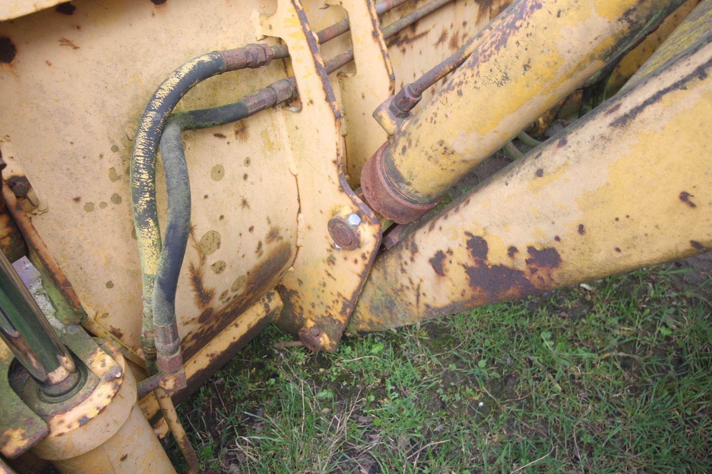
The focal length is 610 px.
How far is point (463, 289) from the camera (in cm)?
87.4
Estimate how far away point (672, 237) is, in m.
0.653
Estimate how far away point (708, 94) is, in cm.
59.0
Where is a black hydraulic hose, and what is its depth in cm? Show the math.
Pixel: (145, 186)
Endpoints: (148, 368), (194, 58)
Span in the image = √((194 − 148)² + (368 − 58)²) = 313 px
True span ≈ 36.0 cm
Distance = focal length × true span / span in the image = 610 × 36.0 / 313 = 70.2 cm
